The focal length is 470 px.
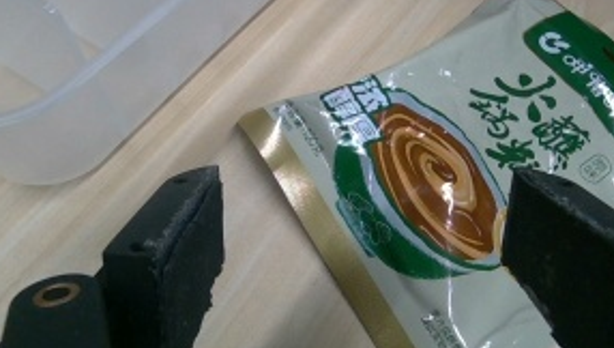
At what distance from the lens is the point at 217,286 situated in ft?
0.496

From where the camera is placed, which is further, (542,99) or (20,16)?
(542,99)

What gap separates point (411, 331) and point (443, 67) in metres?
0.101

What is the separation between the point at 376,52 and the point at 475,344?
0.409ft

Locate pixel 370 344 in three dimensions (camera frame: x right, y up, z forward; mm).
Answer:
(20, -54, 147)

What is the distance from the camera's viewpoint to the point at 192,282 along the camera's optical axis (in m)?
0.082

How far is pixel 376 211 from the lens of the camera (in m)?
0.153

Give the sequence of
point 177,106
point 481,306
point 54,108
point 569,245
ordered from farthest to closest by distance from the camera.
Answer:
point 177,106 → point 481,306 → point 54,108 → point 569,245

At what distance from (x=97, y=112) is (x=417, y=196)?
0.102 meters

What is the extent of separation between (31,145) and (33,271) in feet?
0.148

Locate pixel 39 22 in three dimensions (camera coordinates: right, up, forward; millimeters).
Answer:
(-70, 40, 123)

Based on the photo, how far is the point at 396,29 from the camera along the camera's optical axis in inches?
8.35

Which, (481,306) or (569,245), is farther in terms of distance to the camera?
(481,306)

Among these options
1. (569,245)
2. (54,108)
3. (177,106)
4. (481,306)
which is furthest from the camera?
(177,106)

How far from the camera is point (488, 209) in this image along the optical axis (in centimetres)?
15.6

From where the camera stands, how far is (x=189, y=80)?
0.188 meters

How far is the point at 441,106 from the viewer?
173 millimetres

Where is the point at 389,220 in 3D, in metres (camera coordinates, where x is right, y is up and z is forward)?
(0.027, -0.015, 0.152)

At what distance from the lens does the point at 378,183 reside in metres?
0.155

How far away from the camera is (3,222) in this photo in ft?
0.507

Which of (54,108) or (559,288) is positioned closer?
(559,288)

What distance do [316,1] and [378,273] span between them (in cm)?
13.1

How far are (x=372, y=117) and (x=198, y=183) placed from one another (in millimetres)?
88
